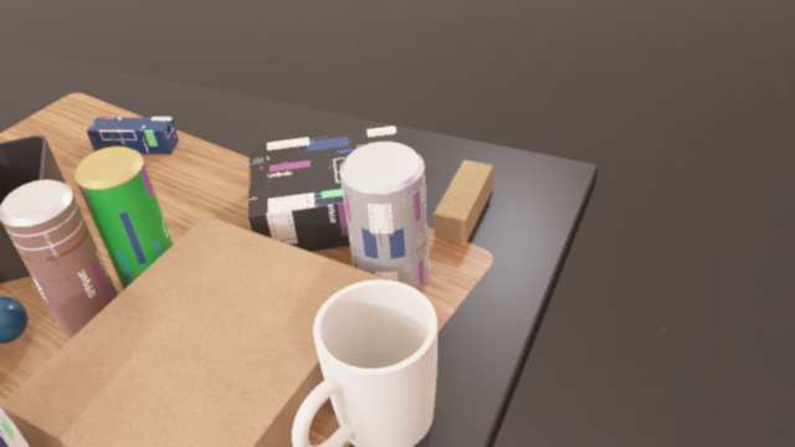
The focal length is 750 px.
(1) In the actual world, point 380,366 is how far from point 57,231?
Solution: 26.1 cm
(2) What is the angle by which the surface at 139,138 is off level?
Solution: 90°
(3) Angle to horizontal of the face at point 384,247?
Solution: 90°
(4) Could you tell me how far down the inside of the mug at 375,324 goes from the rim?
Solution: 9.7 cm
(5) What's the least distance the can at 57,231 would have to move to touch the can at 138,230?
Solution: 0.7 cm
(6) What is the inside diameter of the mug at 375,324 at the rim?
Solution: 7.3 cm
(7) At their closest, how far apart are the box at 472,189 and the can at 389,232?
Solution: 2.6 cm
